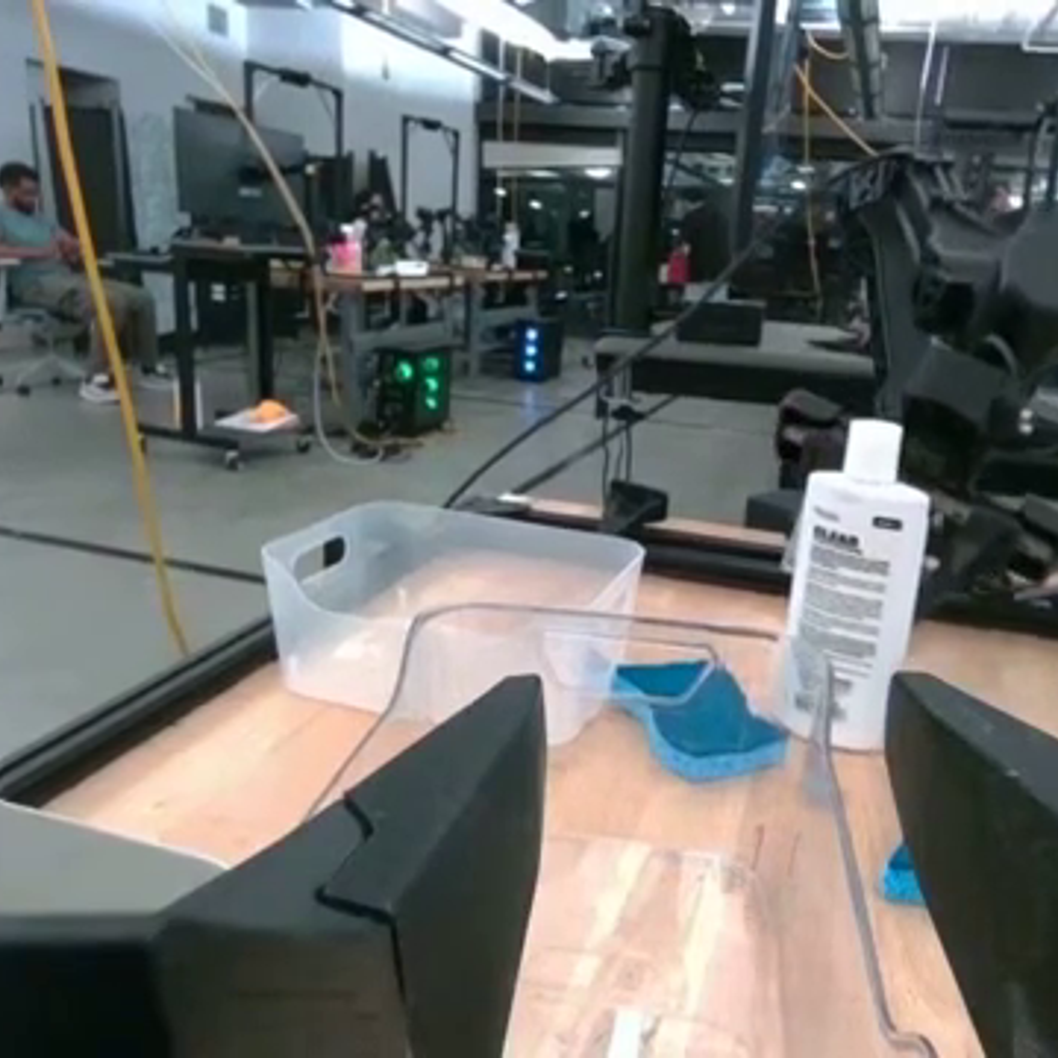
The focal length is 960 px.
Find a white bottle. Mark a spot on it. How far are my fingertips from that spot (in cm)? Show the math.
Where the fingertips would meet: at (710, 704), depth ~ 11.0 cm
White bottle: at (865, 512), depth ~ 48.9 cm
Forward = object depth - fingertip depth = 48.9 - 11.0 = 37.9 cm
Right of the fingertips ~ 11.5 cm
Down from the fingertips ~ -3.2 cm
Straight-line distance = sqrt(forward**2 + right**2 + down**2) = sqrt(37.9**2 + 11.5**2 + (-3.2)**2) = 39.7 cm
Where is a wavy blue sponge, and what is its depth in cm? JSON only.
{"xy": [715, 745], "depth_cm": 50.2}
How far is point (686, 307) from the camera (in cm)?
121.6
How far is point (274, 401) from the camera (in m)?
4.736
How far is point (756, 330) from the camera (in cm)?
123.4
